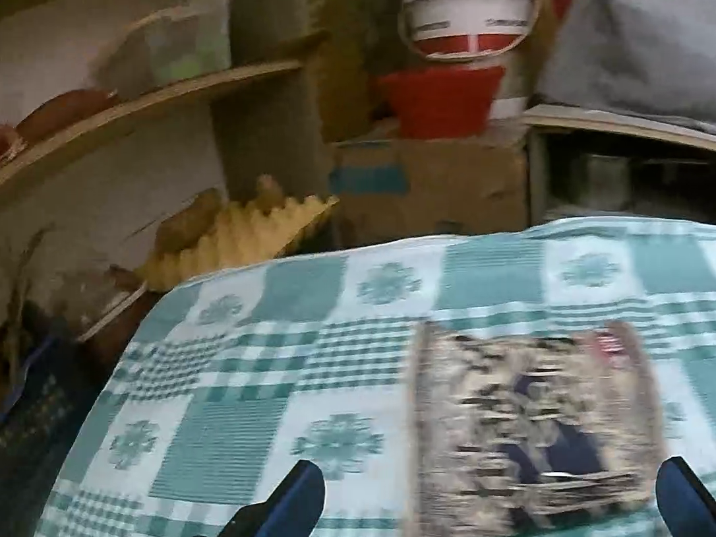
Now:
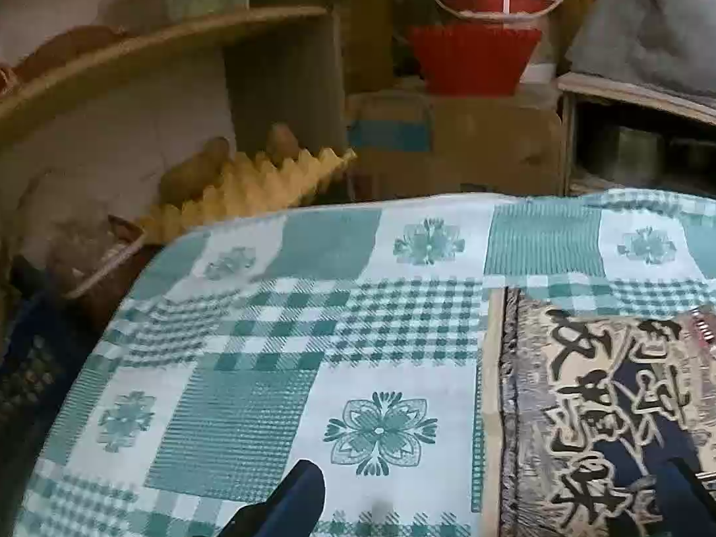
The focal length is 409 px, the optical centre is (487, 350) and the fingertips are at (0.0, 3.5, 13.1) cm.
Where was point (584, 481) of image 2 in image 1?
[484, 477]
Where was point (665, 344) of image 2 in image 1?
[564, 358]
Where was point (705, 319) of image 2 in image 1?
[613, 333]
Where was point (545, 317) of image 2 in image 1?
[449, 343]
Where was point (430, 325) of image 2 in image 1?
[384, 356]
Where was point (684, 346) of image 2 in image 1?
[585, 359]
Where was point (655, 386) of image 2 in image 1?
[552, 396]
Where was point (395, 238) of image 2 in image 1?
[359, 282]
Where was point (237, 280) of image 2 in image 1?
[225, 324]
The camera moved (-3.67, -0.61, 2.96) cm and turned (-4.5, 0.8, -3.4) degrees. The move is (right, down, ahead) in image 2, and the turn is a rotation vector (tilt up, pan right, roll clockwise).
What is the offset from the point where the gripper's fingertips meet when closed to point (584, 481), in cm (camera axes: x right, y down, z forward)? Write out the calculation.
Same point in image 1: (484, 477)
Lens distortion: small
Without the rotation = (484, 477) rotated by (4.5, -0.8, 3.4) degrees = (472, 442)
Disparity in x = 472 - 584 = -112 px
Pixels from centre = 472 - 487 = -15 px
Depth = (focal length · move right - pixels from centre · move ahead) / disparity = (409 · (-3.67) - (-15) · 2.96) / (-112) = (-1501.03 - (-44.4)) / (-112) = -1456.63 / (-112) = 13.0 cm
Right of the camera ≈ 3.3 cm
Down from the camera ≈ 4.4 cm
From the fingertips = (right, down, depth) - fingertips = (3.3, 4.4, 13.0) - (0.0, 3.5, 13.1) = (3.3, 0.9, -0.1) cm
Between the fingers? maybe
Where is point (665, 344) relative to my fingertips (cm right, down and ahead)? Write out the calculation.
Same point in image 1: (564, 358)
Lens distortion: too large to triangulate
Depth by eye ≈ 14.1 cm
Right of the camera ≈ 6.6 cm
Down from the camera ≈ -0.2 cm
From the fingertips = (right, down, depth) - fingertips = (6.6, -0.2, 14.1) - (0.0, 3.5, 13.1) = (6.6, -3.7, 1.0) cm
Between the fingers? no
